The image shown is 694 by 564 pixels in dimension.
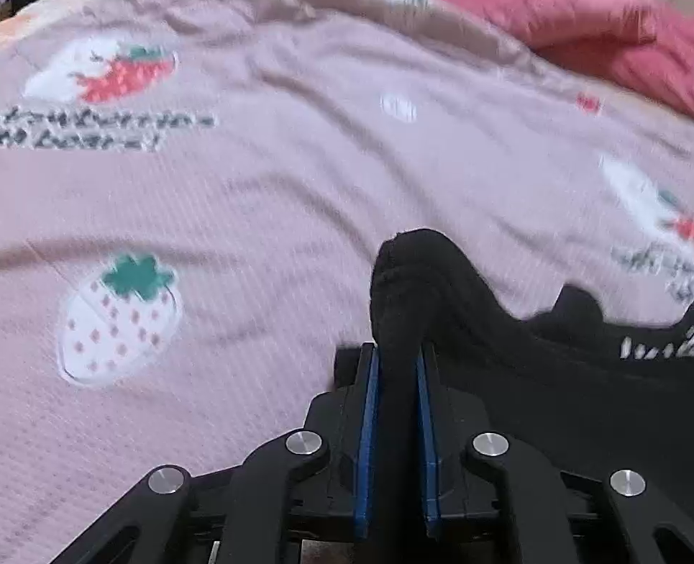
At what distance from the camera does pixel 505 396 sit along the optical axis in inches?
6.97

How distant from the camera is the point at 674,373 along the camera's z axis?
207 mm

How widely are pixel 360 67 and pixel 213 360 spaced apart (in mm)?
327

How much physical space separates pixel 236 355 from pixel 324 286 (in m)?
0.060

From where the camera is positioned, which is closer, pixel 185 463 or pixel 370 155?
pixel 185 463

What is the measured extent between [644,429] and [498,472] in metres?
0.172

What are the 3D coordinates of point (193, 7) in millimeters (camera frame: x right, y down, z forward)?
(-185, -305, 413)

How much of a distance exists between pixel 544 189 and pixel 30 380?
38.2 cm

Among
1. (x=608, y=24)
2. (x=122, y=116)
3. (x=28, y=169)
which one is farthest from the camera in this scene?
(x=608, y=24)

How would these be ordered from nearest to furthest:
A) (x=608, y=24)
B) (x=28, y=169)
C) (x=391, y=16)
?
(x=28, y=169) < (x=391, y=16) < (x=608, y=24)

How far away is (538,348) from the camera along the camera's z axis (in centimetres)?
19.3

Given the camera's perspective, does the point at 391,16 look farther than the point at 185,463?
Yes

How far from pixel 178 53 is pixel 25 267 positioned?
273mm

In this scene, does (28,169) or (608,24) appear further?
(608,24)

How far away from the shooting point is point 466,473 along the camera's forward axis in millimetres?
71

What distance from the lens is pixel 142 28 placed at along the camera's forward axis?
0.391m

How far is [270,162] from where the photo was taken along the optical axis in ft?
0.918

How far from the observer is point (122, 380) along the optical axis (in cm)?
17.2

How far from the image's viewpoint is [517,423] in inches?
6.77

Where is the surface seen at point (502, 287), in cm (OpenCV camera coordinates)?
(9.4, 0.4, 25.8)

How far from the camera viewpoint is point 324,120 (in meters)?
0.321

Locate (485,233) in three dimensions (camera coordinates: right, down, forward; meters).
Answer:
(0.092, -0.032, 0.286)

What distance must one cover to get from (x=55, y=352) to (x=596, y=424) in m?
0.254
